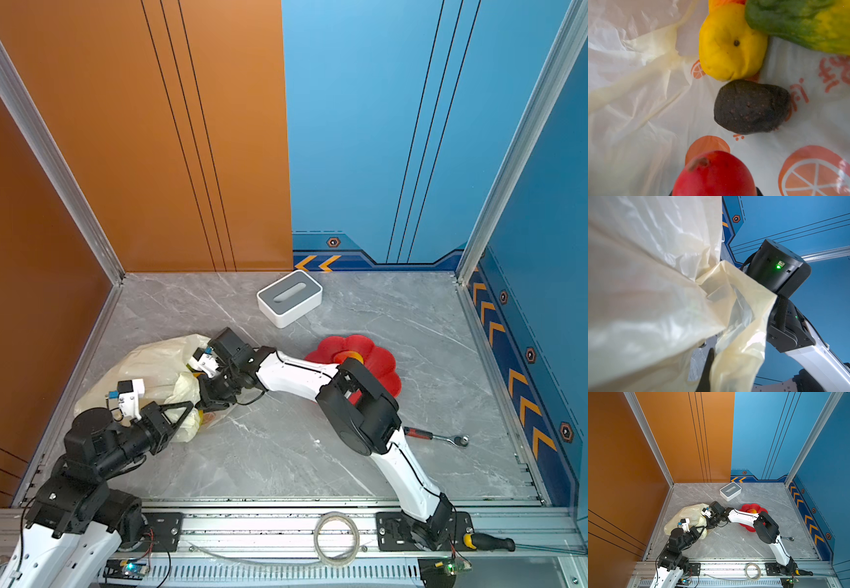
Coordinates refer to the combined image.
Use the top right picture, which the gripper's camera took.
1. Not the length, the width: how wide is the dark avocado near (751, 106) in m? No need to be exact. Digits only.
0.05
2. Longest side of the dark avocado near (751, 106) — how long in m? No need to be exact. Digits only.
0.07
3. Which one's nearer, the dark avocado near (751, 106) or the green-and-yellow mango near (838, 21)?
green-and-yellow mango
